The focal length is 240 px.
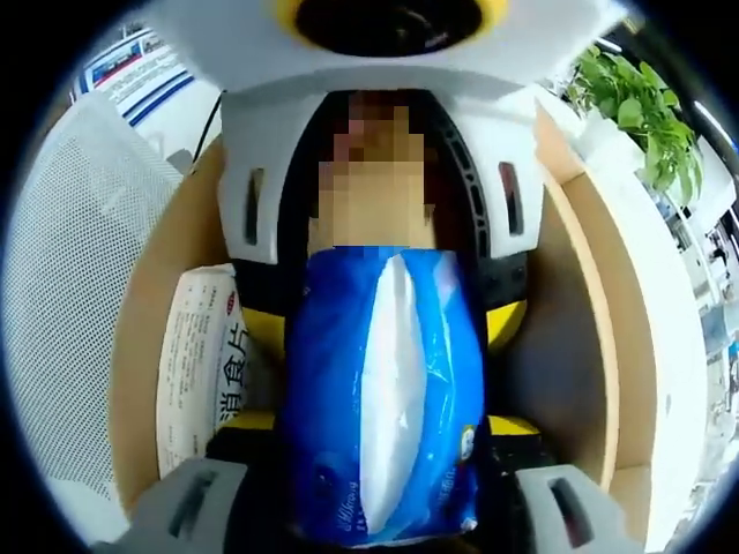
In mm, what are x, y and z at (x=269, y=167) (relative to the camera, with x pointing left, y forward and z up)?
(33, 60, 39)

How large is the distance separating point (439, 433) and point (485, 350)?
4.2 centimetres

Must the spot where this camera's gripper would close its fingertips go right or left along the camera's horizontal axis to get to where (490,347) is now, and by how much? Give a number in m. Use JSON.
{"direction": "right", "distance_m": 0.038}

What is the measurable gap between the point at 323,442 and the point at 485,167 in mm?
102

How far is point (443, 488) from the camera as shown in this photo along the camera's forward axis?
0.217 feet

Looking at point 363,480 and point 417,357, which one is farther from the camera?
point 417,357

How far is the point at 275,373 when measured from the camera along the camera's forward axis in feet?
0.373

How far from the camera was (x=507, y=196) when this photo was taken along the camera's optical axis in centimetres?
7.0

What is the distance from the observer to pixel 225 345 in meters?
0.078

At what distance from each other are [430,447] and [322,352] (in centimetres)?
5.2

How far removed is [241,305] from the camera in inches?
3.48

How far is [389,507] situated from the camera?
62mm

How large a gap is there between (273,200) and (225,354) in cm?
5.9

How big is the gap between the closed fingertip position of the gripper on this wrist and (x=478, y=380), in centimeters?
5.3

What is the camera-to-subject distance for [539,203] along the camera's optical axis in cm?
6.7

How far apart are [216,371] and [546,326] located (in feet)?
0.418

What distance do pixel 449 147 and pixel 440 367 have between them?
75 millimetres

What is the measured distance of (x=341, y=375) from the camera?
80 mm

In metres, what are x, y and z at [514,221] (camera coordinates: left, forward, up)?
(-0.047, 0.074, 0.027)

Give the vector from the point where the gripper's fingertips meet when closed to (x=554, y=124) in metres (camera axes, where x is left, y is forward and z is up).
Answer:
(-0.146, 0.006, 0.214)

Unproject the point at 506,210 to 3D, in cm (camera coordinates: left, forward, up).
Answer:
(-4.1, 6.9, 2.9)

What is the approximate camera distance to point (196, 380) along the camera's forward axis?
64 millimetres
